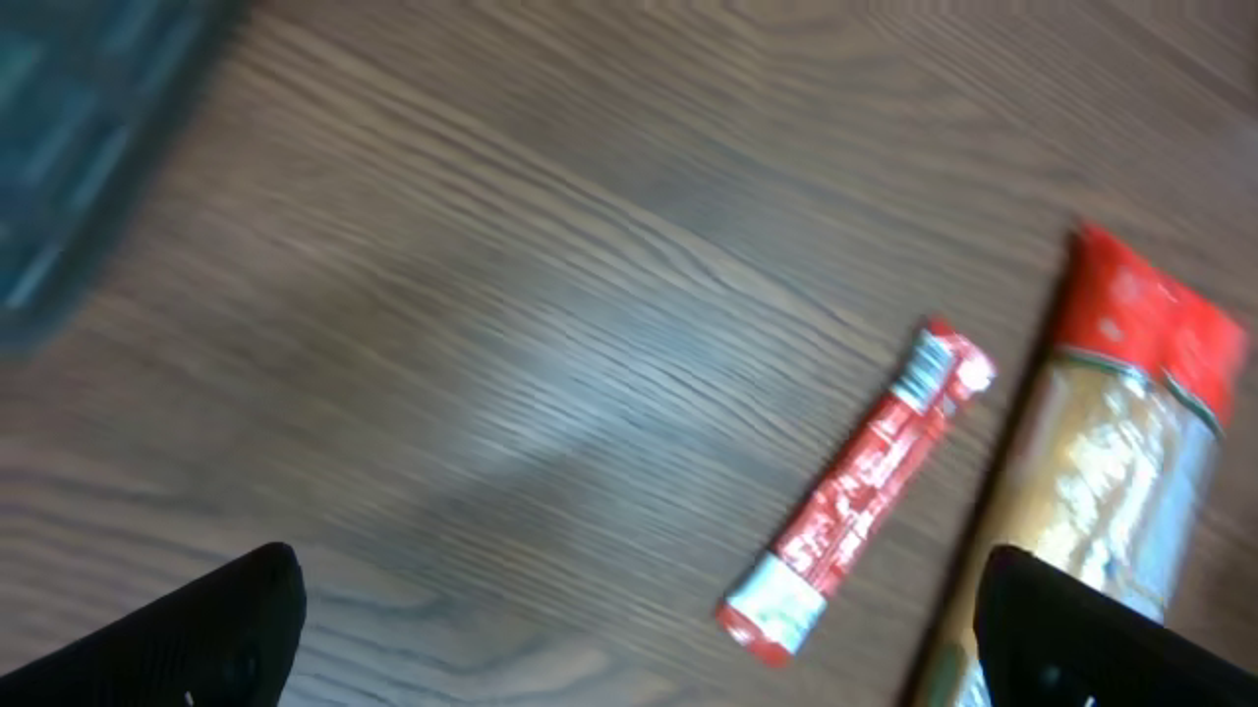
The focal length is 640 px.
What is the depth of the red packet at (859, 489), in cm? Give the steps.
True span ≈ 15.6 cm
Edges: (745, 645), (968, 341)
Span in the image = sqrt((968 - 745)^2 + (645 - 341)^2) = 377 px
Depth = focal length * true span / span in the image = 640 * 15.6 / 377 = 26.5 cm
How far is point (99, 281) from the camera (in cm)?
20.5
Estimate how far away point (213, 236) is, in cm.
21.3
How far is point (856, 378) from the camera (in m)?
0.265
